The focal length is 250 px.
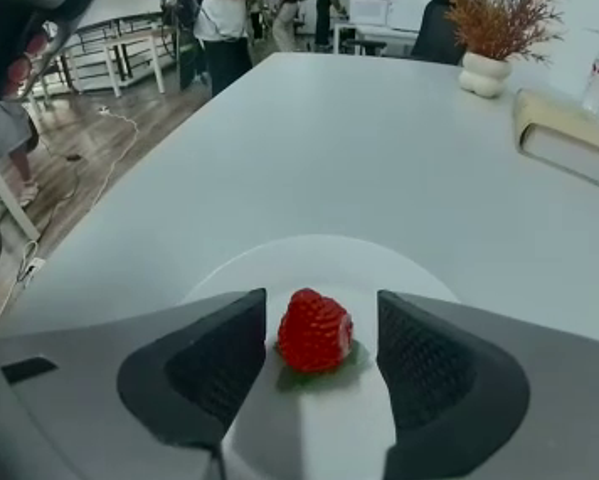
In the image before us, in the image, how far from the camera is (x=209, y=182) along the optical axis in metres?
0.215

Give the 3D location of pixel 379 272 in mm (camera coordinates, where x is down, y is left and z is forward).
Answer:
(19, -45, 145)

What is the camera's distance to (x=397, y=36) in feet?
4.293

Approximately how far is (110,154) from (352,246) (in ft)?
7.258

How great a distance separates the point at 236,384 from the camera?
0.092m

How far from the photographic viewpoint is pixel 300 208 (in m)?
0.192

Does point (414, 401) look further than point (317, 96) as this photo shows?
No

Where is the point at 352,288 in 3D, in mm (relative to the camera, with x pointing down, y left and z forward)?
(27, -29, 141)

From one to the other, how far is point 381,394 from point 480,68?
0.566 m

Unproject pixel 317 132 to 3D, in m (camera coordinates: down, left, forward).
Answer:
(-0.124, -0.020, 0.276)

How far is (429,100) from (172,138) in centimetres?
40.7

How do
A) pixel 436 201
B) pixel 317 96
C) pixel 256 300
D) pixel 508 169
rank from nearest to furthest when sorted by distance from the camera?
1. pixel 256 300
2. pixel 436 201
3. pixel 508 169
4. pixel 317 96

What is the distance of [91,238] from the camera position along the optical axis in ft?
0.563

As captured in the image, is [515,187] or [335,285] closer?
[335,285]

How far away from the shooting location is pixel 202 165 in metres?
0.232

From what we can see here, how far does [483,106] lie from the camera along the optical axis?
34.5 centimetres

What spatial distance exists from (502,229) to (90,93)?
476.6 centimetres

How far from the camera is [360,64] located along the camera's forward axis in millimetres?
534

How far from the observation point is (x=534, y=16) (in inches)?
9.14

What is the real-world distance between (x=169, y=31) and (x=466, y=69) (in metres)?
3.715

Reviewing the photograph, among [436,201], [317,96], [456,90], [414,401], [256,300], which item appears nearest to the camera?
[414,401]

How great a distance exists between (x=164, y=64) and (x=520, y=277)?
4.695 meters

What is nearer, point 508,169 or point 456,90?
point 508,169
